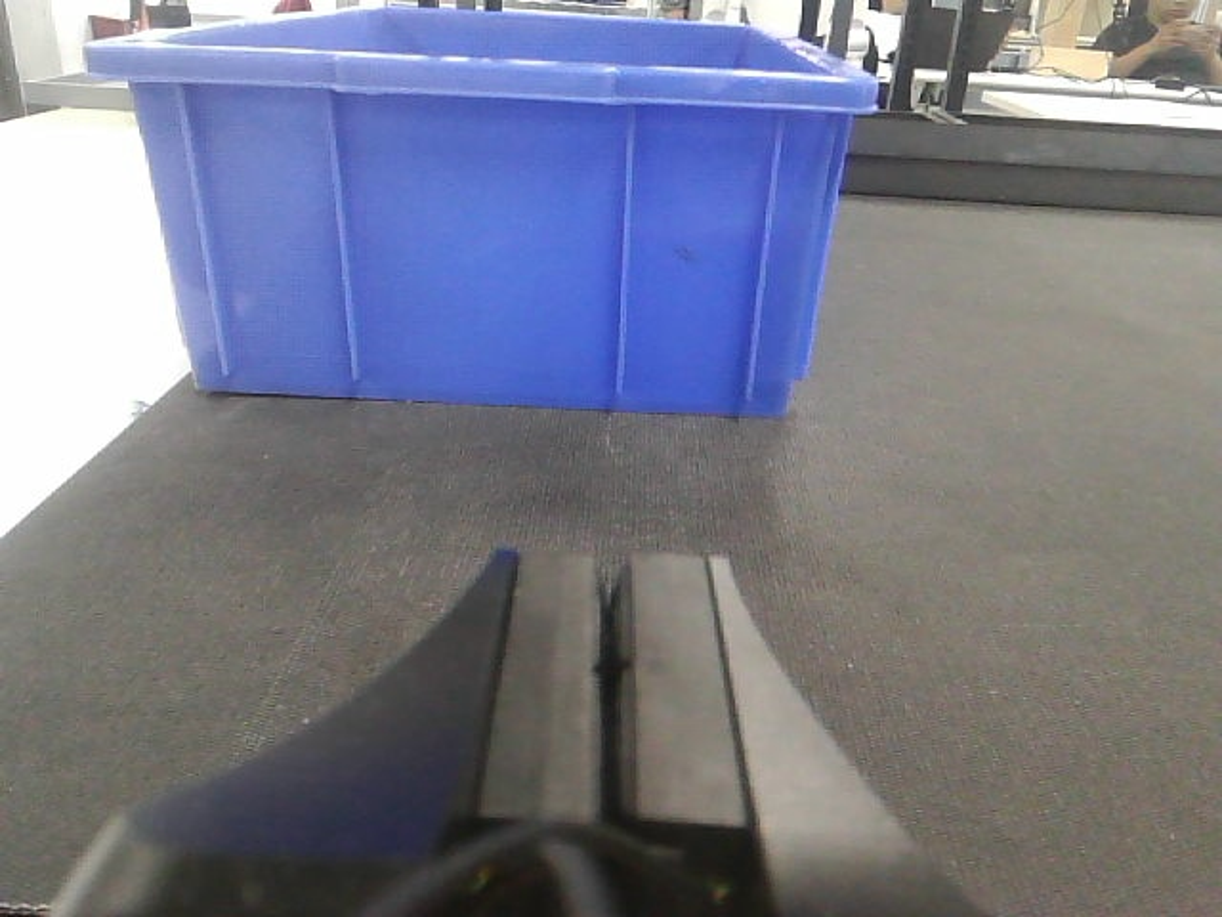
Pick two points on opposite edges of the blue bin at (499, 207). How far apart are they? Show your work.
Physical size ≈ 32.0 cm
Edges: (152, 191), (833, 223)
Apparent size = √((833 − 152)² + (223 − 191)²) = 682 px
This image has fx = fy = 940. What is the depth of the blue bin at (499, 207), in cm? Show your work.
Depth = focal length × physical size / apparent size = 940 × 32.0 / 682 = 44.1 cm
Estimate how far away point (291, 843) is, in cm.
6.1
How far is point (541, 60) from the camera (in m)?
0.801
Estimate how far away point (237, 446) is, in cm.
44.0
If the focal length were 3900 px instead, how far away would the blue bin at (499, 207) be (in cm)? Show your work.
Depth = focal length × physical size / apparent size = 3900 × 32.0 / 682 = 183.0 cm
